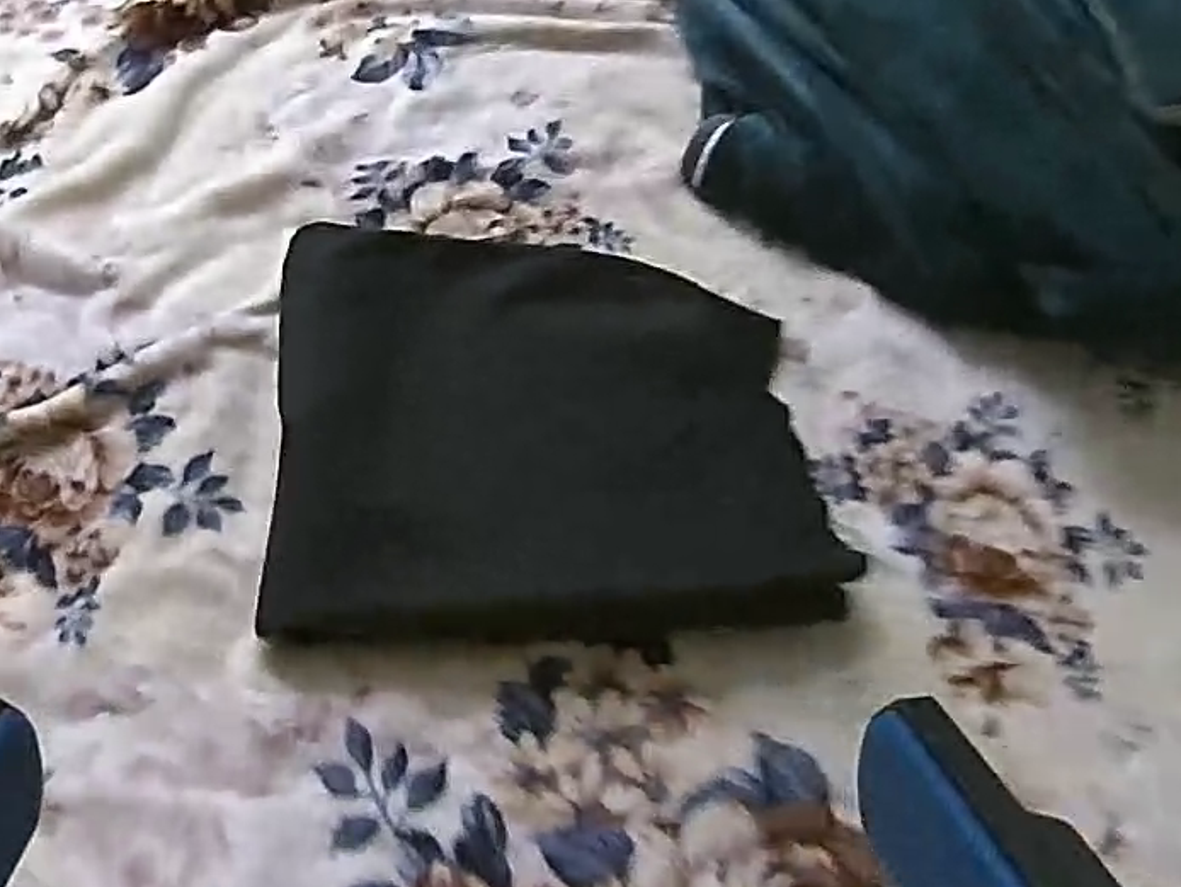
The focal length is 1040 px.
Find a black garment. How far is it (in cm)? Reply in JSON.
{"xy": [540, 441], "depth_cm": 54.6}
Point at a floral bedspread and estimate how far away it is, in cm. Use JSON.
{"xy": [29, 203], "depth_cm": 65.7}
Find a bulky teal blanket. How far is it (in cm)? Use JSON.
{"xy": [1050, 16], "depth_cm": 56.7}
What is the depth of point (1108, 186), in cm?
52.9
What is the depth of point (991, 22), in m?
0.592
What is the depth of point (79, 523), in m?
0.538
